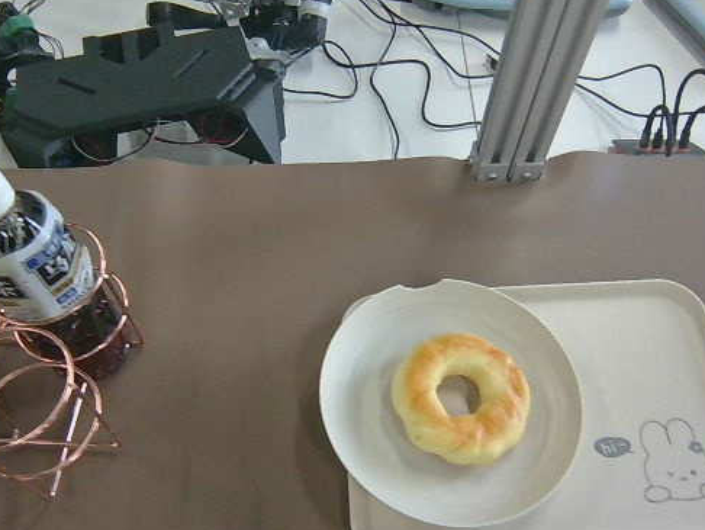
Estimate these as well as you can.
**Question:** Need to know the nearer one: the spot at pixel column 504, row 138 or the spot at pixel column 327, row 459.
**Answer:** The spot at pixel column 327, row 459

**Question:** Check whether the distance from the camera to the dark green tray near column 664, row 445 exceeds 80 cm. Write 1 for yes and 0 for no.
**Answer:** No dark green tray visible

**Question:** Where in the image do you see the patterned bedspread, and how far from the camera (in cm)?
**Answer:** Not visible

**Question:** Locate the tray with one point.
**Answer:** column 679, row 368

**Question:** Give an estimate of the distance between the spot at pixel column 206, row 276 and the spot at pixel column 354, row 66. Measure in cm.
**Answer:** ~43.5 cm

